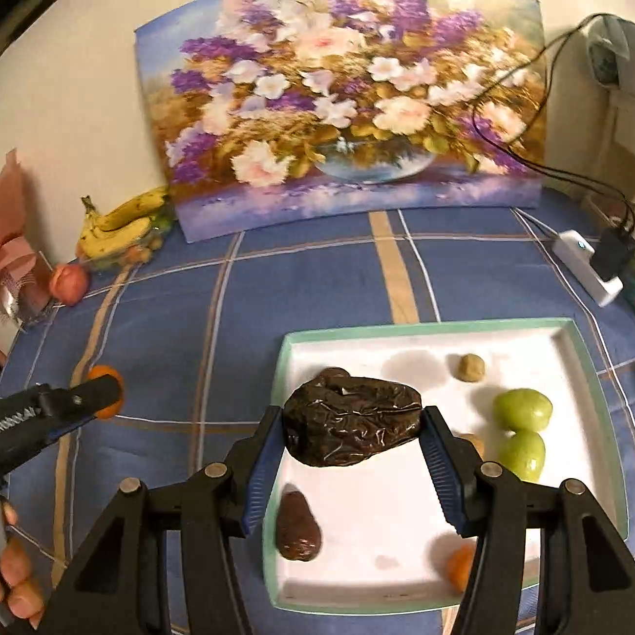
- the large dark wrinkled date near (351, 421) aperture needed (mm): 55
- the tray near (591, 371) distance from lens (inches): 8.5
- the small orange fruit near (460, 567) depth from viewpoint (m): 0.146
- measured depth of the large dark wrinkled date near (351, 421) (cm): 11.3
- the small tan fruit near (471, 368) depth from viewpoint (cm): 23.9
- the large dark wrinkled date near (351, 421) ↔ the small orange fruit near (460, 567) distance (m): 0.146
